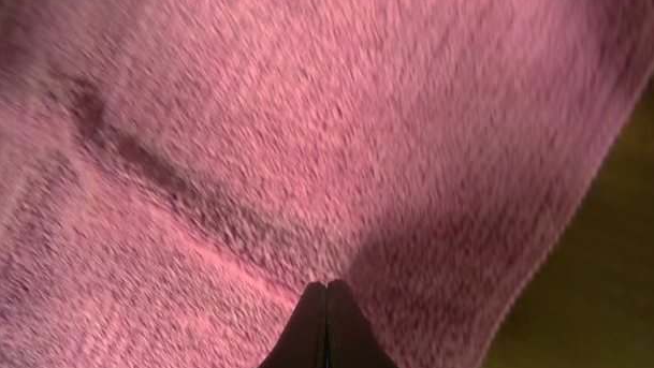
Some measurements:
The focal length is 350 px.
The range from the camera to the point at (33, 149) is 15.8cm.
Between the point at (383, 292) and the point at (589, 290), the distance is 5.7cm.
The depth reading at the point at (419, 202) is 11.0cm.
